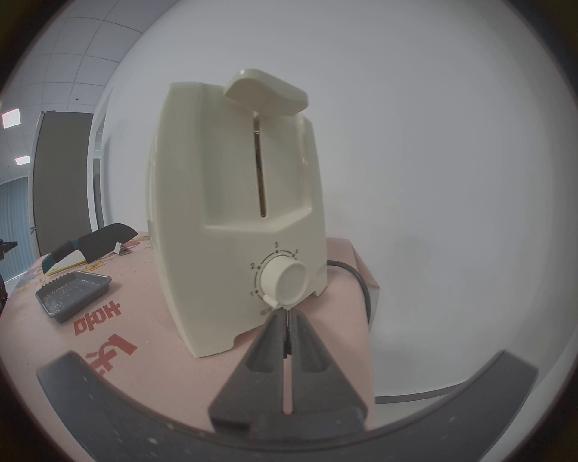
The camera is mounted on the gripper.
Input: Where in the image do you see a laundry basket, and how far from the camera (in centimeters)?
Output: No laundry basket in view, so I can't say.
Input: Determine whether the lever is located at a distance greater than 3.1 cm from the camera. Return a boolean.
Output: True
